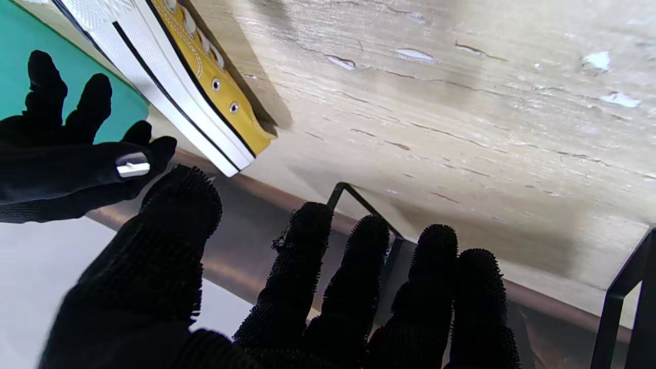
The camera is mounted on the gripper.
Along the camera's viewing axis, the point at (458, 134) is 17.5 centimetres out.
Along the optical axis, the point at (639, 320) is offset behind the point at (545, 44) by 5.5 centimetres.
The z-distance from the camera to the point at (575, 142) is 13.9 centimetres.
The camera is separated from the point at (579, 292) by 33.1 centimetres.
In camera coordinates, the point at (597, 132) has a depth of 12.7 centimetres.
